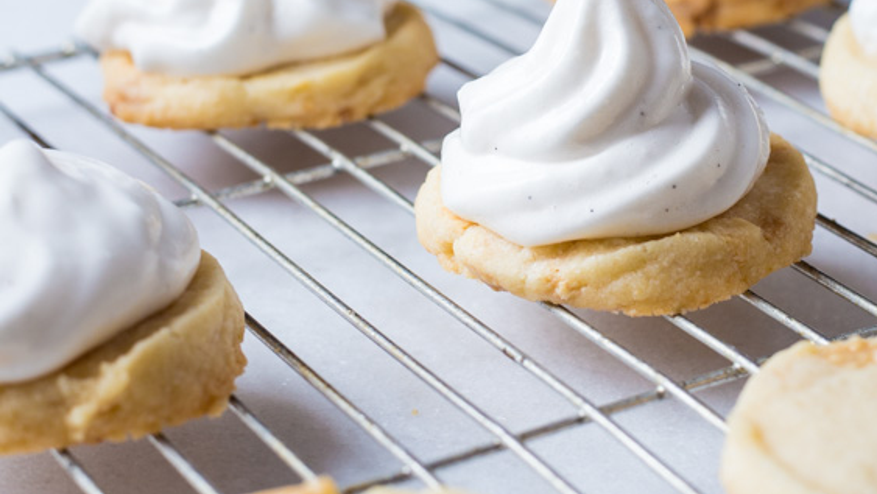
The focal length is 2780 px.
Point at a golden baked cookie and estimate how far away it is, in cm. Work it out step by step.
Position in the image: (641, 257)
Edges: (444, 267), (812, 236)
Span in the image = √((812 - 444)² + (267 - 236)²) = 369 px
True span ≈ 5.5 cm
Distance = focal length × true span / span in the image = 2780 × 5.5 / 369 = 41.4 cm
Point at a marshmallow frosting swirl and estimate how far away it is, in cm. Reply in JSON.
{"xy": [600, 98], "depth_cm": 41.9}
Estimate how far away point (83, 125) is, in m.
0.504
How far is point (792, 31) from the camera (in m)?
0.541
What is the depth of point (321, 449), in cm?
39.2
